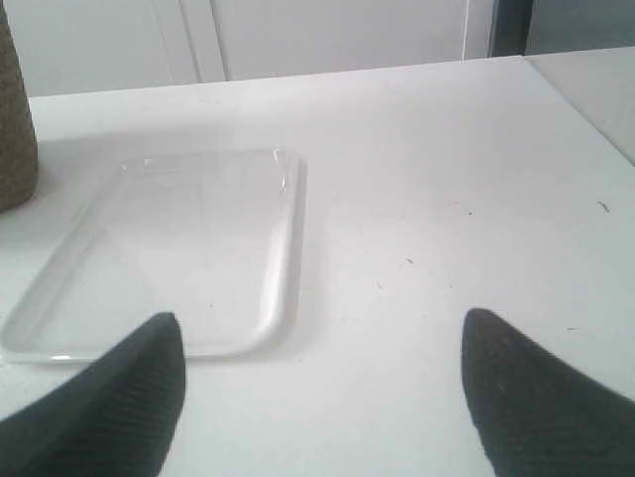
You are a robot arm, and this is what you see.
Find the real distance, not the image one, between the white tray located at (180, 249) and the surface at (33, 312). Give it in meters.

0.109 m

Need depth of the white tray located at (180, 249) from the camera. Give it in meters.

0.395 m

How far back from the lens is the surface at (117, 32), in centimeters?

81.8 cm

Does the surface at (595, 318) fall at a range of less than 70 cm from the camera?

yes

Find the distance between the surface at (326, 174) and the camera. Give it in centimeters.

47.7 cm

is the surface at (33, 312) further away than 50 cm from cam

no

